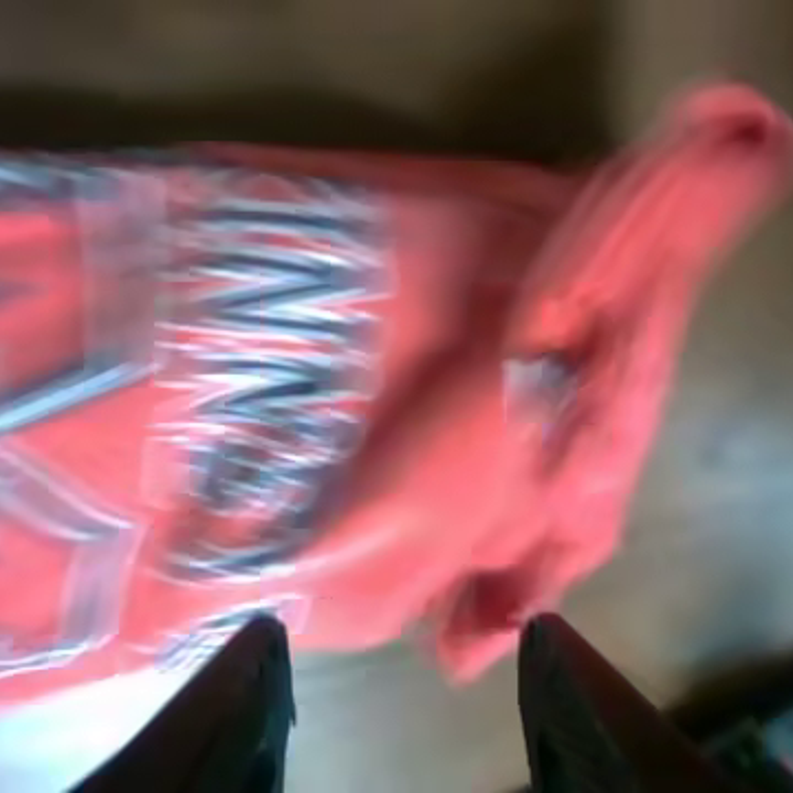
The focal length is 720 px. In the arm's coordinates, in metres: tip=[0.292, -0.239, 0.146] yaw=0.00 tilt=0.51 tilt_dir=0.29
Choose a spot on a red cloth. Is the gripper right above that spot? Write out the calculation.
Red cloth: at (280, 371)
Going straight down, the gripper lands at: (212, 418)
Error right in the picture ≈ 0.017 m
Error up in the picture ≈ 0.011 m
Picture right, in the arm's axes = (cos(yaw), sin(yaw)) = (cos(0.00), sin(0.00)) = (1.000, 0.000)
Picture up, in the arm's axes = (-sin(yaw), cos(yaw)) = (0.000, 1.000)
Move = error right × picture right + error up × picture up = 0.017 × (1.000, 0.000) + 0.011 × (0.000, 1.000) = (0.017, 0.011) m
Target = tip + move = (0.292, -0.239) + (0.017, 0.011) = (0.309, -0.228) m
Distance to move = √(0.017² + 0.011²) = 0.02025 m
Lined up (within 0.02 m)? 0.02025 ≥ 0.02, so no
